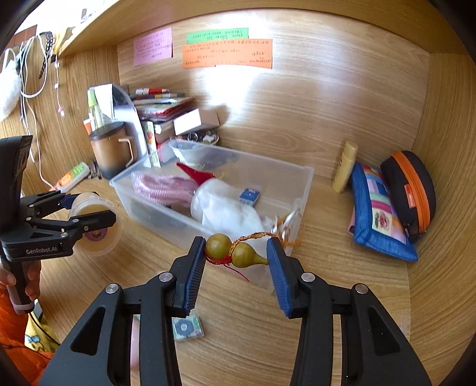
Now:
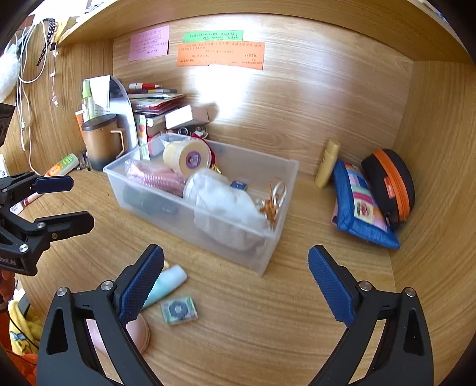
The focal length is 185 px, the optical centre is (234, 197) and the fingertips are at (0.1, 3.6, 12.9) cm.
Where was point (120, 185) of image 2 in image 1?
[127, 199]
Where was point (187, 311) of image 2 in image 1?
[193, 329]
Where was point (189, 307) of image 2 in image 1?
[195, 326]
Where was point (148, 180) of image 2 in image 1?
[155, 194]
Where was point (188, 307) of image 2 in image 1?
[194, 325]
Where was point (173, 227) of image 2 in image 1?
[182, 240]
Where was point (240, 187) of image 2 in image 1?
[252, 196]
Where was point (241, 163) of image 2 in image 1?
[254, 169]
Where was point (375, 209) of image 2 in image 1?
[394, 219]
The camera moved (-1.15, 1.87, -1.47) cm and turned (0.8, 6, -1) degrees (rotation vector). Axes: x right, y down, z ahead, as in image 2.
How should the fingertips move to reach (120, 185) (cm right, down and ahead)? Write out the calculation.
Same point in image 1: (127, 199)
Lens distortion: too large to triangulate
Estimated depth ≈ 22.3 cm
Right of the camera ≈ -16.0 cm
Down from the camera ≈ -1.7 cm
From the fingertips = (right, down, depth) - fingertips = (-16.0, -1.7, 22.3) - (0.1, 3.6, 12.9) = (-16.1, -5.3, 9.4) cm
Between the fingers? no
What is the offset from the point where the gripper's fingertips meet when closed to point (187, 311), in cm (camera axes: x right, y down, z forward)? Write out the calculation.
Same point in image 1: (193, 329)
Lens distortion: too large to triangulate
Estimated depth ≈ 14.9 cm
Right of the camera ≈ -4.5 cm
Down from the camera ≈ 11.0 cm
From the fingertips = (right, down, depth) - fingertips = (-4.5, 11.0, 14.9) - (0.1, 3.6, 12.9) = (-4.6, 7.4, 2.0) cm
Between the fingers? no
